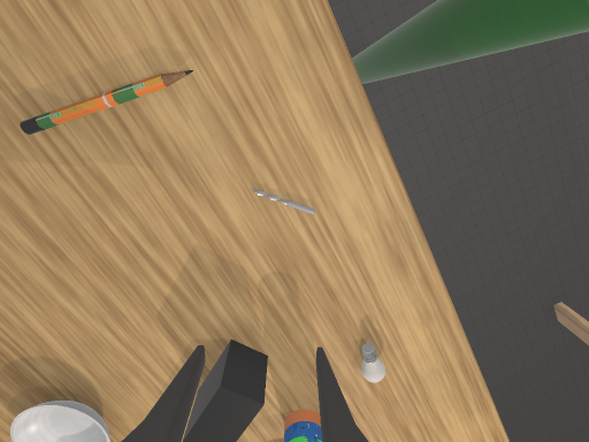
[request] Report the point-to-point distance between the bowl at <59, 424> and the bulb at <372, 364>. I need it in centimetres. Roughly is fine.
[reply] 36 centimetres.
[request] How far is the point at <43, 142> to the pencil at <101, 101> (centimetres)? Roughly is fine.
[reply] 7 centimetres.
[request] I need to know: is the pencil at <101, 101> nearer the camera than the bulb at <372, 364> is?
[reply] Yes.
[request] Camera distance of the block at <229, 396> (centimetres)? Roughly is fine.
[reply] 29 centimetres.
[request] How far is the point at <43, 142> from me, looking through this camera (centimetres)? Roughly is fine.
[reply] 27 centimetres.
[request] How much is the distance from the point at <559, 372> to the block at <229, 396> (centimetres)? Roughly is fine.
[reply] 188 centimetres.
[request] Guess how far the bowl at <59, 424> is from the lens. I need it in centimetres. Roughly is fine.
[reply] 37 centimetres.
